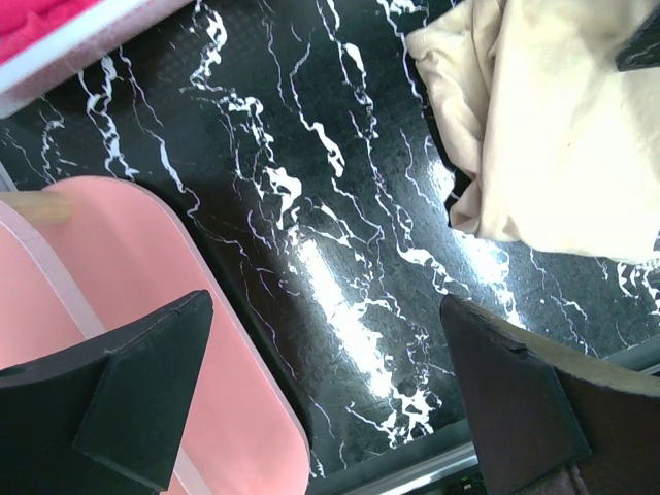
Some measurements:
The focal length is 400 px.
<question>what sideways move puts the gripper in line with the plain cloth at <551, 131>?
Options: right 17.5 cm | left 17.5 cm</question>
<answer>right 17.5 cm</answer>
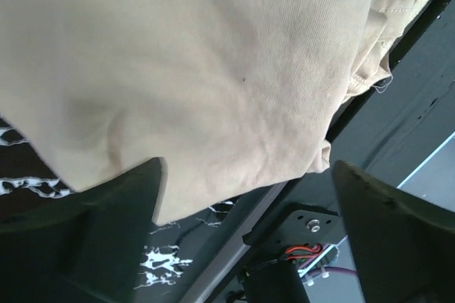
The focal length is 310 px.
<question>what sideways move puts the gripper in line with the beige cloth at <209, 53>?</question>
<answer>Left 1.7 cm</answer>
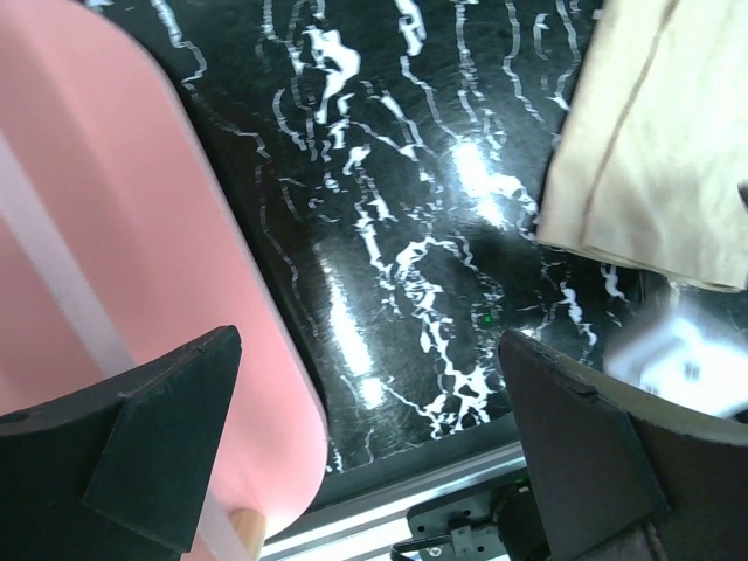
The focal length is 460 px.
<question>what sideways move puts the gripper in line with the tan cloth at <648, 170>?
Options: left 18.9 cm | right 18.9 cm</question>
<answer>right 18.9 cm</answer>
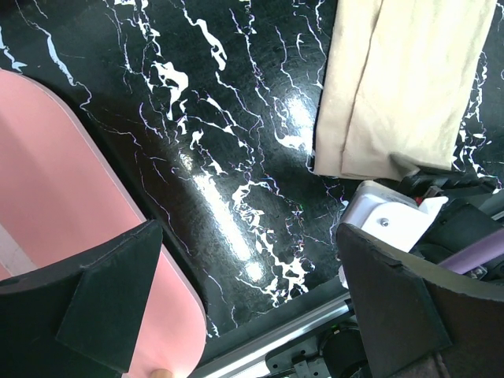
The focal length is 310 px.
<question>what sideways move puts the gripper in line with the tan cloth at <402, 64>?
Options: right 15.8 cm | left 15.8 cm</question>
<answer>right 15.8 cm</answer>
